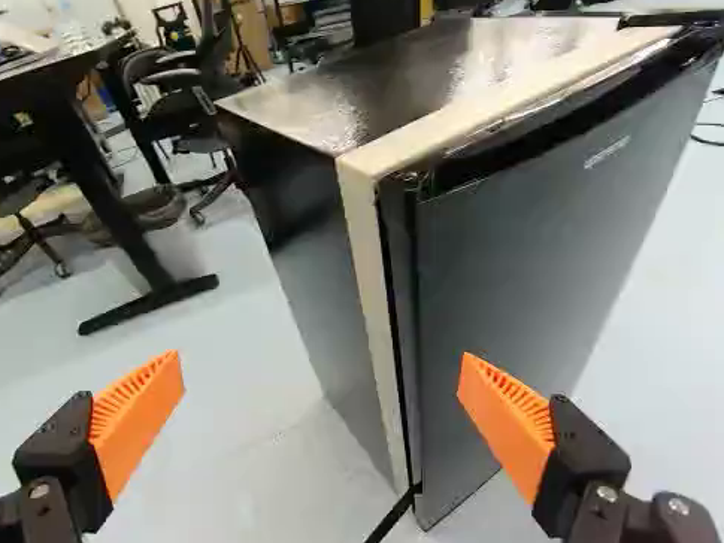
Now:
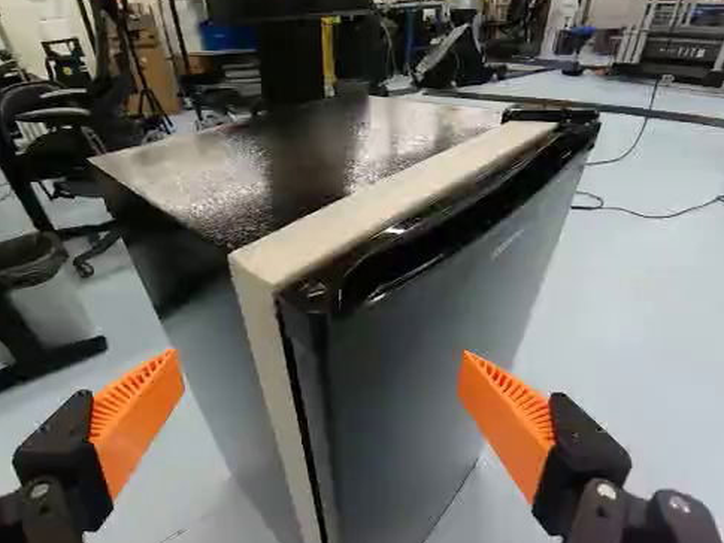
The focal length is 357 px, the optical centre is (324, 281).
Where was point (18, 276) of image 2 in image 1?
[152, 220]
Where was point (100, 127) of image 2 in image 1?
[208, 86]
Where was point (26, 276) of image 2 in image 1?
[157, 220]
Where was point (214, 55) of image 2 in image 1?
[305, 2]
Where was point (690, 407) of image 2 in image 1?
out of view
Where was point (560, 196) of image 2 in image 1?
[676, 107]
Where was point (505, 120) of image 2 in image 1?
[621, 26]
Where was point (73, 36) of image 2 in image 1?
[178, 0]
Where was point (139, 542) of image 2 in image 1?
[249, 435]
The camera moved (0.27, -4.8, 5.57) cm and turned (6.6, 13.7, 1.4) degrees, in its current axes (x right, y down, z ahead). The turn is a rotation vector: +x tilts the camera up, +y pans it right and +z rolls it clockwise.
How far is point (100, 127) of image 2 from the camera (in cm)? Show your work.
Match in image 1: (208, 86)
Lens distortion: small
With the camera's turn undone = (208, 86) rotated by (-6.6, -13.7, -1.4) degrees = (109, 122)
Shift in x = 109 − 100 = 9 px, too small to triangulate
Depth by eye ≈ 127.5 cm
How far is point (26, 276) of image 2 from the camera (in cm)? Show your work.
Match in image 1: (157, 220)
Lens distortion: small
With the camera's turn undone = (157, 220) rotated by (-6.6, -13.7, -1.4) degrees = (39, 261)
Shift in y = 261 − 276 = -15 px
Pixels from centre = 261 − 281 = -20 px
Depth = (focal length × move down − pixels from centre × move ahead) ÷ shift = (357 × (-4.8) − (-20) × 5.57) ÷ (-15) = (-1713.6 − (-111.4)) ÷ (-15) = -1602.2 ÷ (-15) = 106.8 cm
